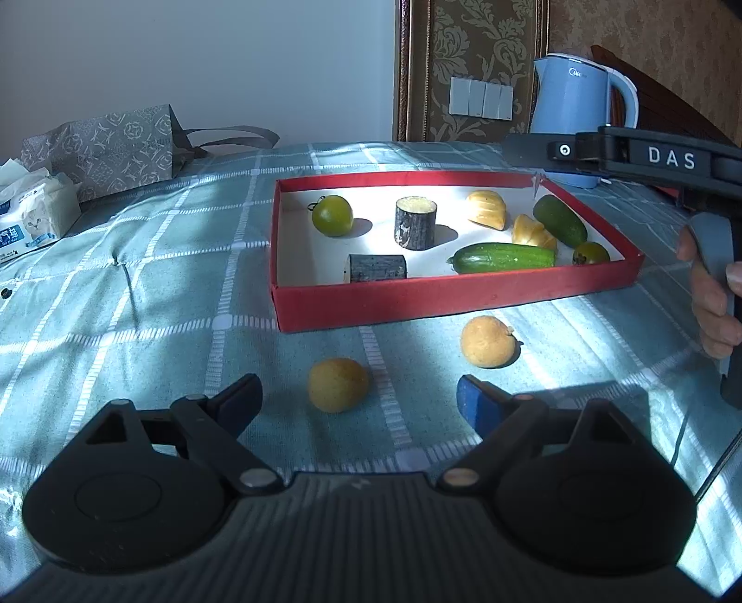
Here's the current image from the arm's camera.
Prompt: If you cut the photo vertically between the green tomato @ (332, 214) and the blue kettle, would the blue kettle be on the left-hand piece?
Options: no | yes
Response: no

Prompt: To crop this photo so the blue kettle is cut out but the green tomato @ (332, 214) stays in, which side should be trimmed: left or right?
Options: right | left
Response: right

